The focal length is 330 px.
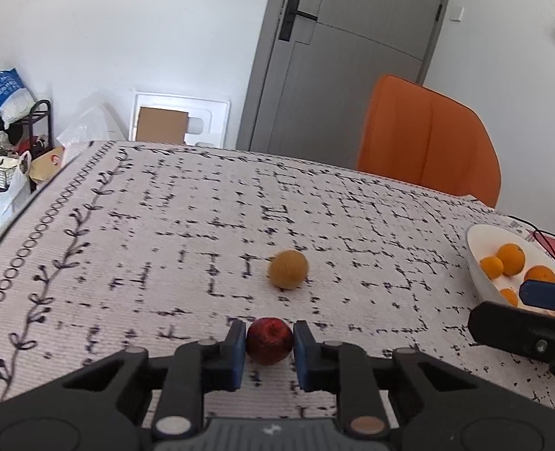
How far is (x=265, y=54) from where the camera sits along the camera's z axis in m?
1.41

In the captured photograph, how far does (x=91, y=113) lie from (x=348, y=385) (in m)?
1.57

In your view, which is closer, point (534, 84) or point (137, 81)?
point (534, 84)

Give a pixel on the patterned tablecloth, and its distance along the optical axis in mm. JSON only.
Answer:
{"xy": [141, 238], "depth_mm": 231}

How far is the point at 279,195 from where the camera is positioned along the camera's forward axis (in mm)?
339

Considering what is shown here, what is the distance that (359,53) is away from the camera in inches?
57.10

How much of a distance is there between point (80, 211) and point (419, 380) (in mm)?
265

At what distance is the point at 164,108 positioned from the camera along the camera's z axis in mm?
1453

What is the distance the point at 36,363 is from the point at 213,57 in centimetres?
153.9

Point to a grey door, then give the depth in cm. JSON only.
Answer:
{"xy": [346, 42], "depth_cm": 141.7}

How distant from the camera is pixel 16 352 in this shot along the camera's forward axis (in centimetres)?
12.4

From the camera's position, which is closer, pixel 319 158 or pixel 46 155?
pixel 46 155

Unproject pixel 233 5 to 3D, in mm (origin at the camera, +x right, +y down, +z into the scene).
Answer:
(-192, -1013, 1263)

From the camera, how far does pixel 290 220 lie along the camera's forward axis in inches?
11.79

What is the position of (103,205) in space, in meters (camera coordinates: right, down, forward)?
(-0.148, -0.020, 0.255)

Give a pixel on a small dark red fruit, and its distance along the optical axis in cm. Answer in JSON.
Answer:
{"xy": [269, 341], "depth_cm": 13.4}

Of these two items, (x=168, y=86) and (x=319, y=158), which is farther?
(x=319, y=158)

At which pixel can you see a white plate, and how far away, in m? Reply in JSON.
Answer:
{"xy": [480, 271], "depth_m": 0.241}

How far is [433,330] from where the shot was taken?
0.22 metres

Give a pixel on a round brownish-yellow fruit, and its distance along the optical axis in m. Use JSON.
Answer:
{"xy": [288, 269], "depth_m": 0.211}

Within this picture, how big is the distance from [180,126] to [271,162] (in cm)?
123.1

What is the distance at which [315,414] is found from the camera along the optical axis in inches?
5.82
